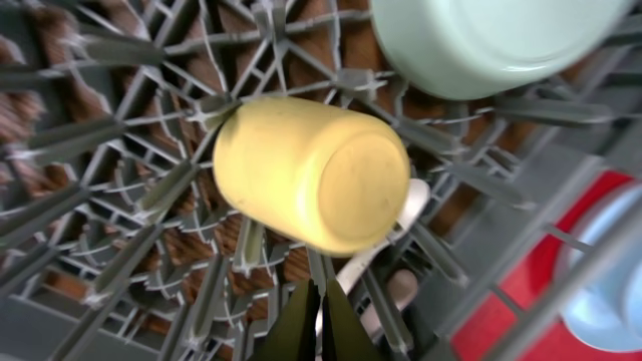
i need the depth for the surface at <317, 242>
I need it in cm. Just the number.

12.6

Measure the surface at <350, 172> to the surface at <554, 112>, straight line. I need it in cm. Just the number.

14.4

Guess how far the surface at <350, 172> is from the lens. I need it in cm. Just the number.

12.2

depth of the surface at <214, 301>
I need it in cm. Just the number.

19.9

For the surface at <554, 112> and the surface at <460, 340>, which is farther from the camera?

surface at <460, 340>

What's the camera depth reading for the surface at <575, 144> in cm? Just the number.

21.6

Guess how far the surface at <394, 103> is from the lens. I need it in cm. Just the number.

22.3

